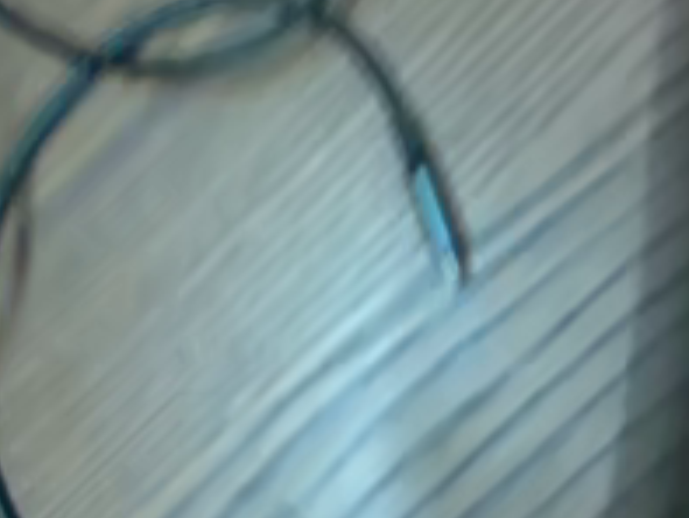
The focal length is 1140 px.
the spot at pixel (288, 103) distance from viewpoint (m): 0.298
estimated depth of the spot at pixel (22, 418) (m): 0.304
the spot at pixel (403, 8) distance from lens (m): 0.294
the spot at pixel (131, 33) observed depth (m): 0.308
spatial distance the spot at pixel (288, 103) to the spot at pixel (22, 418) (m): 0.112
